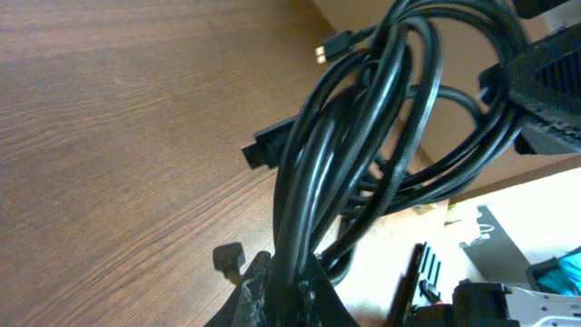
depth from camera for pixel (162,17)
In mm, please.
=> 479 millimeters
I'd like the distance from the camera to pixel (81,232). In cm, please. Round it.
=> 28 centimeters
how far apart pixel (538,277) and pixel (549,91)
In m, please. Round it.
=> 2.40 meters
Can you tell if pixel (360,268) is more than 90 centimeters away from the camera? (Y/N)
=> N
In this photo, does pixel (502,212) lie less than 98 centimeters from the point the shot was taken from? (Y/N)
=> N
